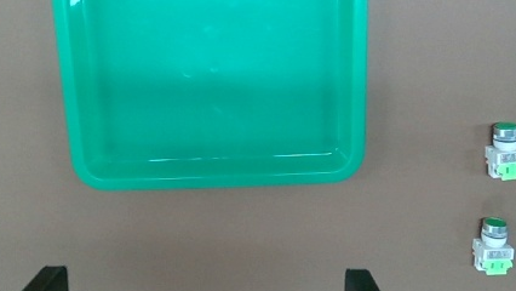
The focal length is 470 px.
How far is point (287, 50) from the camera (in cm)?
53.3
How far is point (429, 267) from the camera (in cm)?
59.5
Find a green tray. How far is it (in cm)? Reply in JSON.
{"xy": [213, 60], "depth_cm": 53.6}
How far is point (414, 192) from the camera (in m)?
0.573
